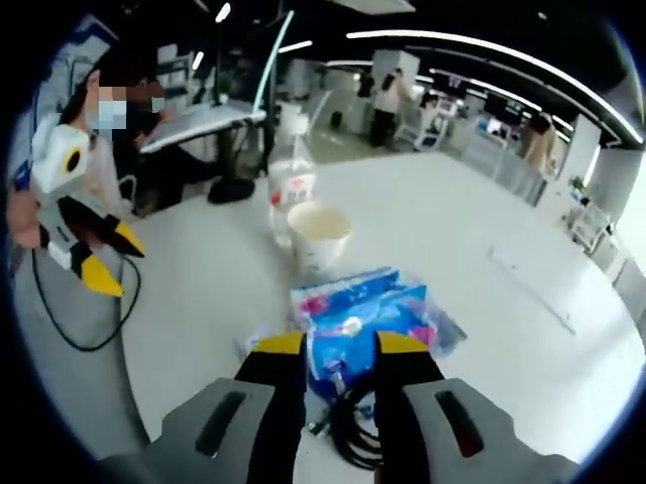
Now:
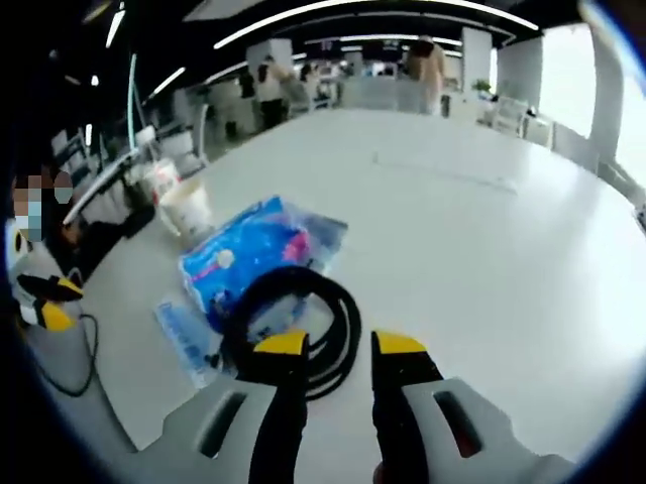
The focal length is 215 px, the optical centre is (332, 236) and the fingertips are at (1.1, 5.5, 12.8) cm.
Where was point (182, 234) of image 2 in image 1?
[294, 257]
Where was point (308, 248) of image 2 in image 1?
[428, 345]
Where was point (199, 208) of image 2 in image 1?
[332, 252]
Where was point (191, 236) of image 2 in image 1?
[306, 269]
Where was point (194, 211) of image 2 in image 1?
[325, 252]
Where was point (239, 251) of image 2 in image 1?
[367, 323]
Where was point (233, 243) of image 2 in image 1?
[367, 315]
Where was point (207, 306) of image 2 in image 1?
[320, 371]
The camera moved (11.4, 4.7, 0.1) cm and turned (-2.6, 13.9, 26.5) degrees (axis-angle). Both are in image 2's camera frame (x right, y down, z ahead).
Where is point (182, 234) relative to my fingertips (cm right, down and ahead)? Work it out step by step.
Same point in image 1: (294, 257)
Lens distortion: too large to triangulate
Estimated depth ≈ 22.7 cm
Right of the camera ≈ -19.3 cm
Down from the camera ≈ -0.3 cm
Offset = (right, down, depth) − fingertips = (-19.3, -0.3, 22.7) − (1.1, 5.5, 12.8) = (-20.4, -5.8, 9.9) cm
If I closed now, would that point be between the fingertips? no
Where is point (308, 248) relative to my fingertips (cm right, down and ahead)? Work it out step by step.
Same point in image 1: (428, 345)
Lens distortion: too large to triangulate
Estimated depth ≈ 21.2 cm
Right of the camera = (x − centre x) × depth / focal length = (308 − 332) × 21.2 / 215 = -2.4 cm
Down from the camera = (y − centre y) × depth / focal length = (248 − 236) × 21.2 / 215 = 1.2 cm
Offset = (right, down, depth) − fingertips = (-2.4, 1.2, 21.2) − (1.1, 5.5, 12.8) = (-3.5, -4.3, 8.4) cm
If I closed now, would that point be between the fingertips? no
